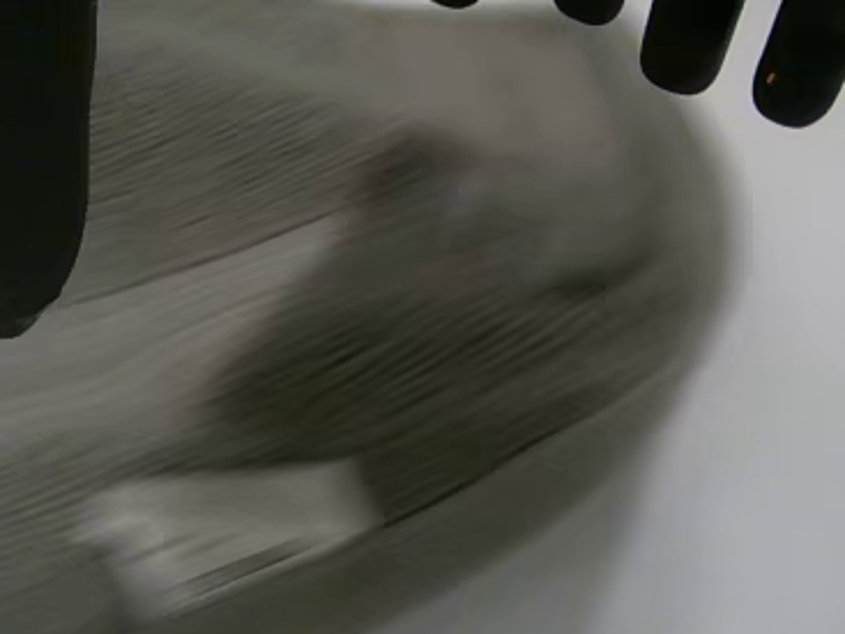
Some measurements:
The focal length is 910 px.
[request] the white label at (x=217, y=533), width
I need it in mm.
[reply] Looks like 26 mm.
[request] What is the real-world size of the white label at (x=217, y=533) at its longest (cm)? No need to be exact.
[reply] It comes to about 6 cm.
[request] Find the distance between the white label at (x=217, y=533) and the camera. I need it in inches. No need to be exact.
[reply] Depth: 8 in.
